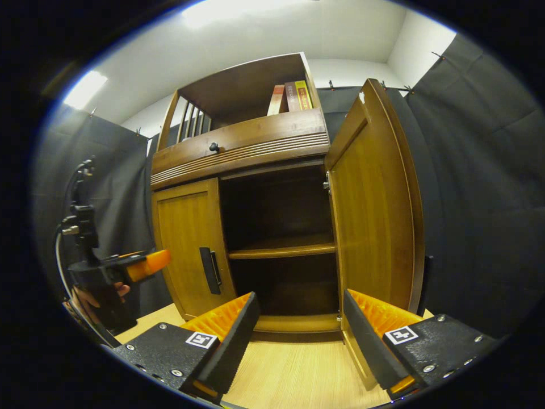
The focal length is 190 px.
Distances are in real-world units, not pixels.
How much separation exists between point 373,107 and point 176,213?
547mm

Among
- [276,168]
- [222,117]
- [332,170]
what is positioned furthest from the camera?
[222,117]

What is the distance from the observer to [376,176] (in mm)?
148

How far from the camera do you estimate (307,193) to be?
765 mm

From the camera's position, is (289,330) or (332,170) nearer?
(332,170)

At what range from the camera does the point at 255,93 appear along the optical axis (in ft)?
2.470

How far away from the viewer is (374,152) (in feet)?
0.460

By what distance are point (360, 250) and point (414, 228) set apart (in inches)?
5.38

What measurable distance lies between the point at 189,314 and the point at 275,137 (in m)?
0.715

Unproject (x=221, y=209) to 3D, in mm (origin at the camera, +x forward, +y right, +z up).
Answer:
(463, -136, -14)

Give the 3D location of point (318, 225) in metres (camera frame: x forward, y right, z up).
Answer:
(0.746, 0.196, -0.100)

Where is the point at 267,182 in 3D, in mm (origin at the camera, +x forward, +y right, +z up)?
(599, -19, 84)

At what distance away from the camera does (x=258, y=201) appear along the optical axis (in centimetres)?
81.8

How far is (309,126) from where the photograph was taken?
405mm

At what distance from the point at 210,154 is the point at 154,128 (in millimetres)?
1401

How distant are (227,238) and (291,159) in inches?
11.31

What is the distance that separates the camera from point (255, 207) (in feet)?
2.684

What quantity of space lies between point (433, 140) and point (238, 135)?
1035 mm

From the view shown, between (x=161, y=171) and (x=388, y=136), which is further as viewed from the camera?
(x=161, y=171)

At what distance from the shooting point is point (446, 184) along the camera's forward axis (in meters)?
0.608

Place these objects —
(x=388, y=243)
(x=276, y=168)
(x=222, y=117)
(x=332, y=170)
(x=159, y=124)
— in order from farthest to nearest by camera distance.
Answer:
(x=159, y=124) → (x=222, y=117) → (x=276, y=168) → (x=332, y=170) → (x=388, y=243)

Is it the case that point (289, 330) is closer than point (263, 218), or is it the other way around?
point (289, 330)

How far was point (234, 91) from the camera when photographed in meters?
0.715
